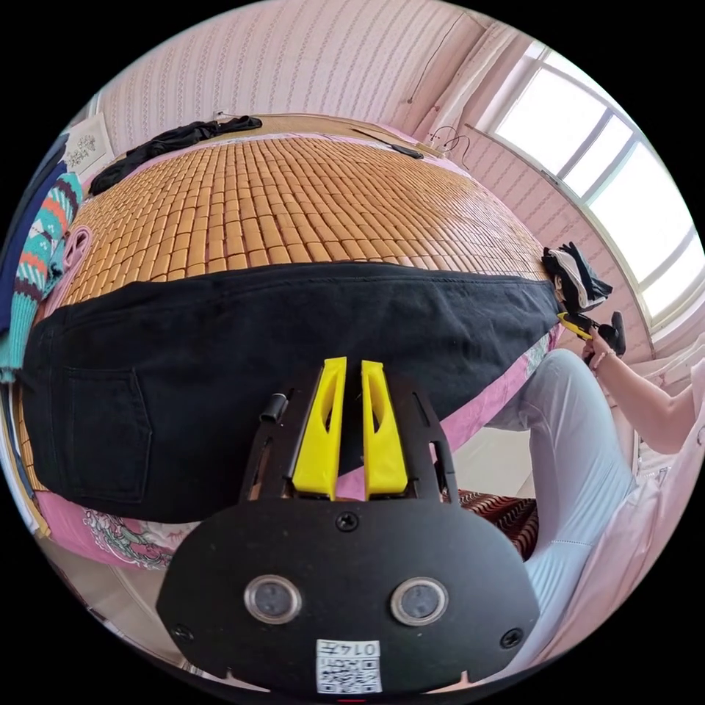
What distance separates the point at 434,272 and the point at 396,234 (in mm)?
131

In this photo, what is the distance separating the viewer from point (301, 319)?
198 millimetres

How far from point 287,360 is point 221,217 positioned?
31.0cm

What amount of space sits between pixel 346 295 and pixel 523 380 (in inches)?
16.68

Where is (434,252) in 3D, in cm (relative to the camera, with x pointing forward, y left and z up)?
(36.2, -15.9, 21.0)

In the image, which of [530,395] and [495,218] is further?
[495,218]

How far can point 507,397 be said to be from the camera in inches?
12.64

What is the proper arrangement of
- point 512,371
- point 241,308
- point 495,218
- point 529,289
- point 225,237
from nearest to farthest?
point 241,308
point 225,237
point 512,371
point 529,289
point 495,218

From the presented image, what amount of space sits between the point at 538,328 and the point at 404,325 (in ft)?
1.242

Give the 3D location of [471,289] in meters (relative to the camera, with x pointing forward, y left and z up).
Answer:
(0.309, -0.201, 0.118)

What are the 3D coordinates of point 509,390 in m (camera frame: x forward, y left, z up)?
(0.321, -0.291, -0.059)

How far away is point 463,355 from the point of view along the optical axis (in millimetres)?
245

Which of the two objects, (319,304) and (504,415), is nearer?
(319,304)

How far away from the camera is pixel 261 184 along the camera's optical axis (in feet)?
1.064

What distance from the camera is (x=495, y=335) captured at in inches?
11.20

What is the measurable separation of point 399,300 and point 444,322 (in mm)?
67

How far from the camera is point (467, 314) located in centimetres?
27.9

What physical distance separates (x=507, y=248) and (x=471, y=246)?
266mm

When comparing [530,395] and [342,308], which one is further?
[530,395]

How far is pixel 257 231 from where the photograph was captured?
0.264 meters

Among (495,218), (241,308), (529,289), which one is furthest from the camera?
(495,218)

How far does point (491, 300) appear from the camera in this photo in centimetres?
32.0

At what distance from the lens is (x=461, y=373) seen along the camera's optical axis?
23.7 centimetres
